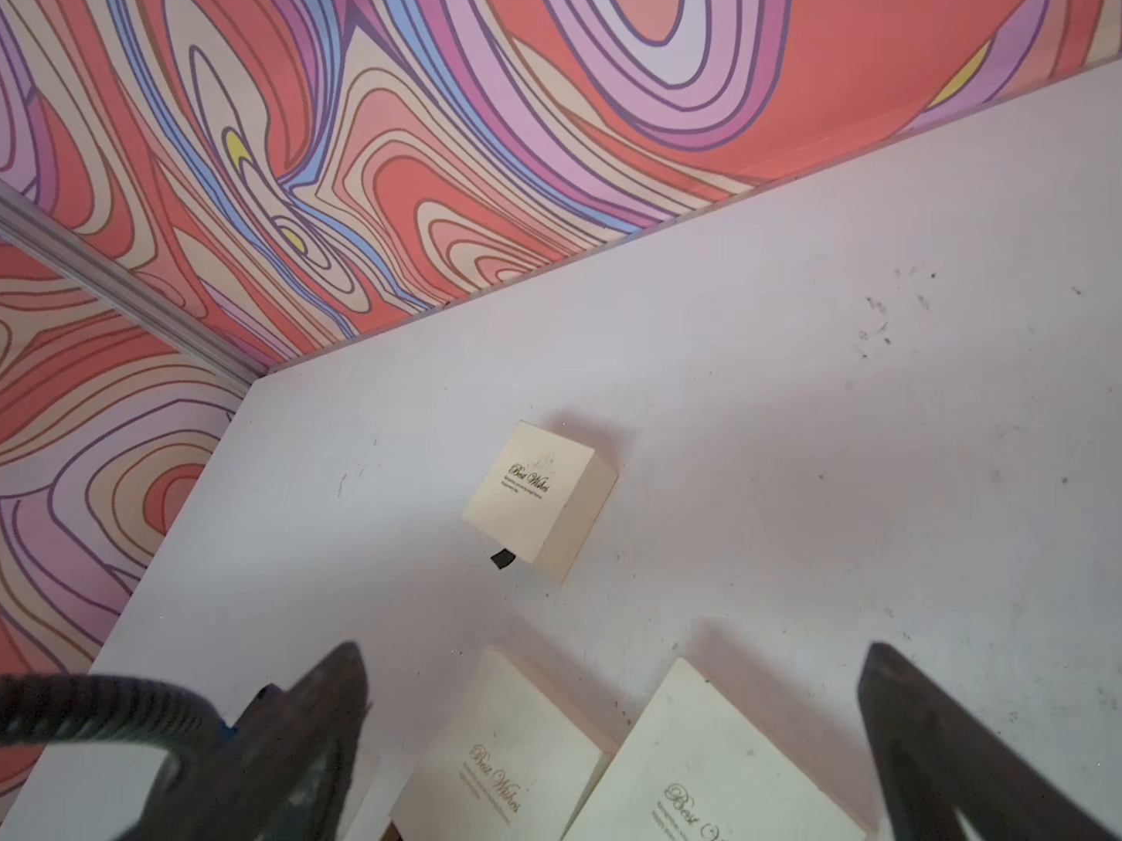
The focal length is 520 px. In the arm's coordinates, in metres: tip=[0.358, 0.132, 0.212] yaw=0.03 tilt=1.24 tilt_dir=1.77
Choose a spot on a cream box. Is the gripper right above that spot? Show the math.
Cream box: pixel (700, 781)
Spot straight below the gripper: (794, 788)
Gap right in the image ≈ -0.038 m
Gap up in the image ≈ 0.004 m
Image right, in the arm's axes = (cos(yaw), sin(yaw)) = (cos(0.03), sin(0.03)) = (1.000, 0.030)
Image up, in the arm's axes = (-sin(yaw), cos(yaw)) = (-0.030, 1.000)
Move = gap right × image right + gap up × image up = -0.038 × (1.000, 0.030) + 0.004 × (-0.030, 1.000) = (-0.038, 0.003) m
Goal = tip + move = (0.358, 0.132) + (-0.038, 0.003) = (0.320, 0.135) m
Length of the move = √((-0.038)² + 0.003²) = 0.038 m
Lined up (within 0.02 m)? 0.038 ≥ 0.02, so no
